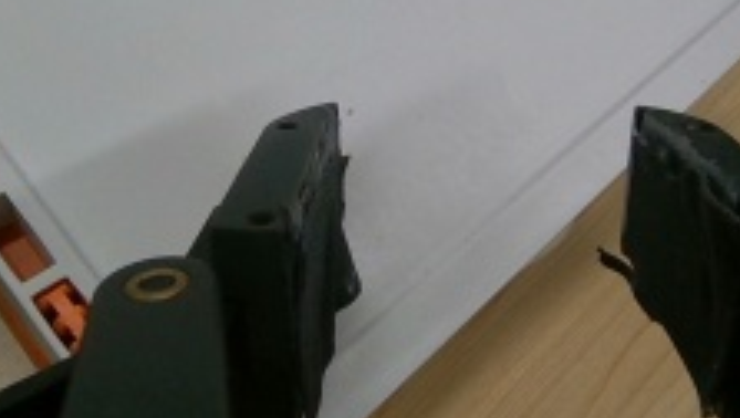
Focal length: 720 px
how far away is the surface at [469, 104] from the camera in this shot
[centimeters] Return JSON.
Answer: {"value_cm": 13.5}
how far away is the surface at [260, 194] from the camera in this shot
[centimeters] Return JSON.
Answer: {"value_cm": 7.9}
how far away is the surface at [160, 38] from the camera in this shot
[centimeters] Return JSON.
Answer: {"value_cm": 12.2}
